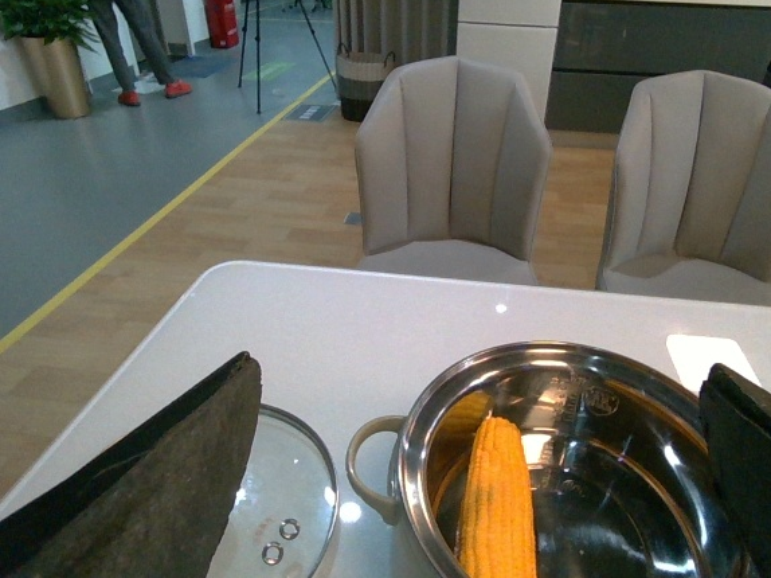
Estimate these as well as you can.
nearer to end effector the pot at column 625, row 500 vs the corn at column 497, row 516: the corn
the lid at column 278, row 531 along-axis distance ahead of gripper: 7.8 in
left/right shift for the lid at column 278, row 531: 5.3 in to the left
